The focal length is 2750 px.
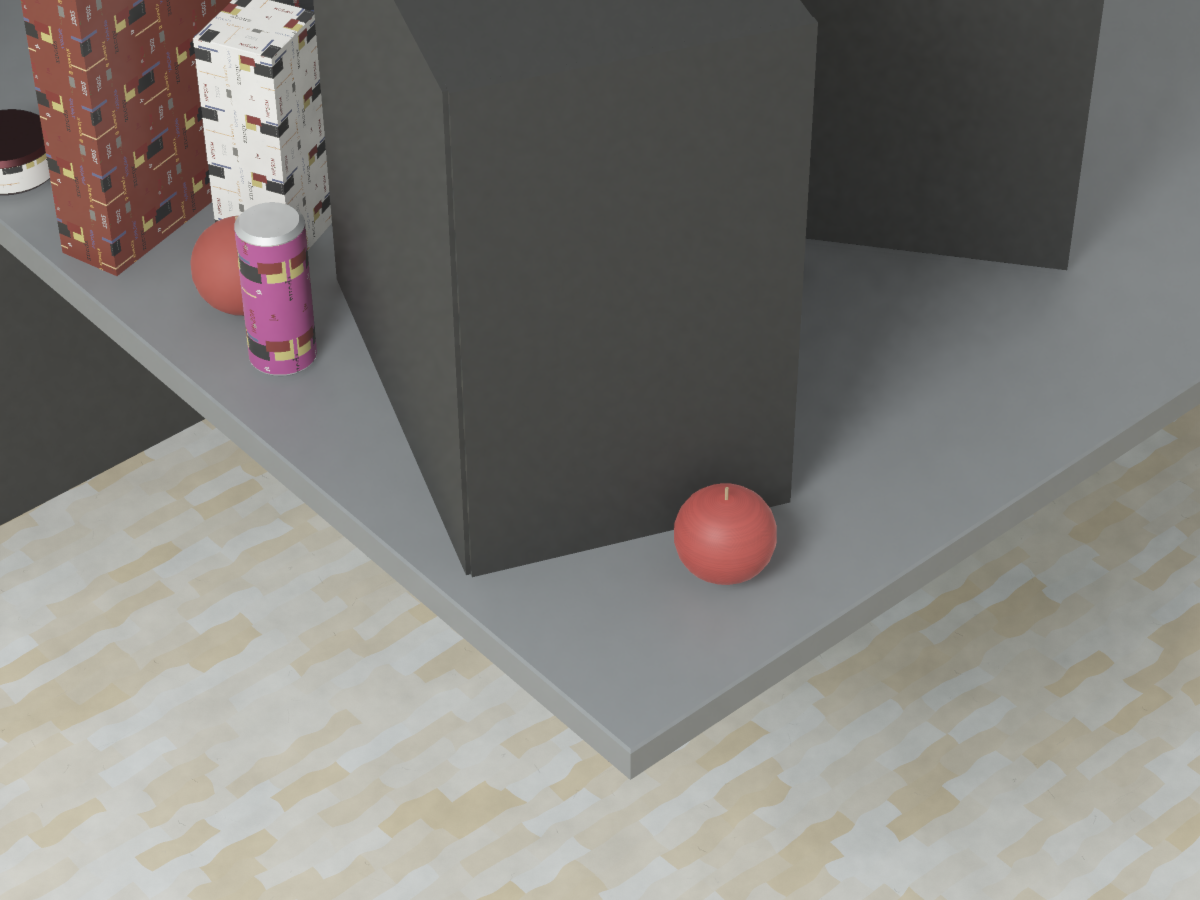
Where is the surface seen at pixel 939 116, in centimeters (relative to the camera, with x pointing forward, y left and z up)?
(216.1, -26.6, 26.2)

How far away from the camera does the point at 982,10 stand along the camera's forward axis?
2.091 m

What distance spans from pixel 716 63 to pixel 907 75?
0.429 meters

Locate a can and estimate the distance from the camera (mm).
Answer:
(276, 288), 2077 mm

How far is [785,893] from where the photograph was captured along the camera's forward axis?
256.1 cm

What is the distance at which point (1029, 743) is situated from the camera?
270.1cm

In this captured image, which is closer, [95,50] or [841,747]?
[95,50]

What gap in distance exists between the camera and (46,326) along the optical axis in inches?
111.81

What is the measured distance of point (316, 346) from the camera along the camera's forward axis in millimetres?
2150

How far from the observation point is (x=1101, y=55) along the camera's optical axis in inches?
97.36

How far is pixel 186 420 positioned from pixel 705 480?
1.196 meters

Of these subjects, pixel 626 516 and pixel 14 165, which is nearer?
pixel 626 516

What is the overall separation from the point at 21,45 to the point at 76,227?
13.35 inches

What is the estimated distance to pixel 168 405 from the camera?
3.021 m

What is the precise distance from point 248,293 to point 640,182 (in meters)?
0.422

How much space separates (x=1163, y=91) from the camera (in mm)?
2429

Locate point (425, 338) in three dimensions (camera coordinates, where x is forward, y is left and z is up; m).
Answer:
(1.923, 0.122, 0.078)
